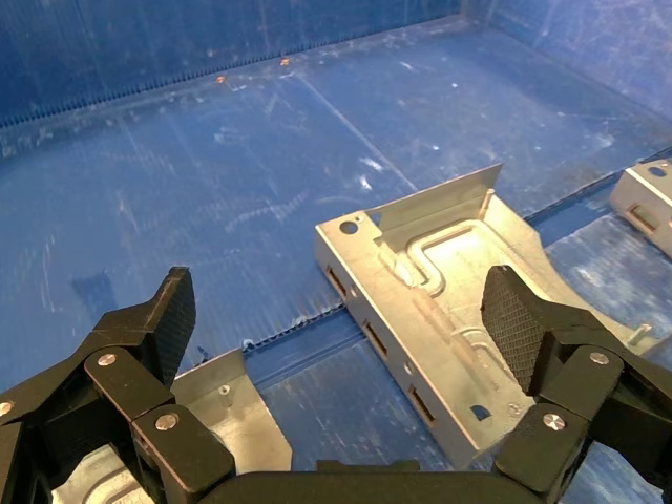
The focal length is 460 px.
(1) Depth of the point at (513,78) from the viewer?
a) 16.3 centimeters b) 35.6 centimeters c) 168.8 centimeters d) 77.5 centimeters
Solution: b
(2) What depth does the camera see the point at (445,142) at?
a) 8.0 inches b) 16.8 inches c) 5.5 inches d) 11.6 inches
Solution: d
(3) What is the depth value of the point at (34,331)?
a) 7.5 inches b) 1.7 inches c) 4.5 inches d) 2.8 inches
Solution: a
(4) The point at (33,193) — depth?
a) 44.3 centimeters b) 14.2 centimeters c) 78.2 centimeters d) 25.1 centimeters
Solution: d
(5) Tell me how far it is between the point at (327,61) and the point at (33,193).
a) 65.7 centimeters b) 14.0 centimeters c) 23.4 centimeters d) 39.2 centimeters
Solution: c
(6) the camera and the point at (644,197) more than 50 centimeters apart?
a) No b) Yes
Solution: a
